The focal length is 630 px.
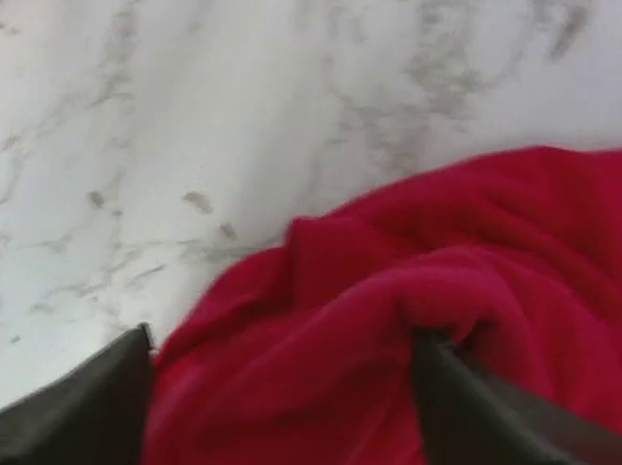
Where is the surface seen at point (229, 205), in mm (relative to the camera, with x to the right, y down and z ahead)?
(-36, -12, 279)

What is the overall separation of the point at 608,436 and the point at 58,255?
29.2 cm

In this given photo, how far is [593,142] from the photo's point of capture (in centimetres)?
21.9

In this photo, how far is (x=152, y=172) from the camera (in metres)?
0.30

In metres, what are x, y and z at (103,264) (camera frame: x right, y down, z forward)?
(-0.103, 0.016, 0.308)

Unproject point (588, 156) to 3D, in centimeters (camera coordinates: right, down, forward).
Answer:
(9.1, -2.5, 21.1)

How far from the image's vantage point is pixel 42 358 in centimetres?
32.3

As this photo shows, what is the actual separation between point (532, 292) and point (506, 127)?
0.223 ft

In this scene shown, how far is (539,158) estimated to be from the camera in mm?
216

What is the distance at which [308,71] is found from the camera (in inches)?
10.48

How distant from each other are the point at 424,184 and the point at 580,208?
5.2 centimetres

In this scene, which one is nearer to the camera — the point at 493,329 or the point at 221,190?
the point at 493,329

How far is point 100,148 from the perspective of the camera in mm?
312

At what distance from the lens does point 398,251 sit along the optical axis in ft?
0.73

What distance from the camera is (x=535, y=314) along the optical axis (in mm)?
191

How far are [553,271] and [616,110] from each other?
0.06m

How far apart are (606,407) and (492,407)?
0.383ft

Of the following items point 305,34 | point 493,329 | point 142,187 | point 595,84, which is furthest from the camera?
point 142,187

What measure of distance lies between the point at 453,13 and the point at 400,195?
73 mm

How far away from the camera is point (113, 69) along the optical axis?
1.020ft

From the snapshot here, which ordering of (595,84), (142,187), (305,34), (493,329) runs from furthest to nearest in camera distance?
(142,187), (305,34), (595,84), (493,329)

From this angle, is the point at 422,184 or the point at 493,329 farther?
the point at 422,184

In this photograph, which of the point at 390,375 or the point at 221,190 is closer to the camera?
the point at 390,375
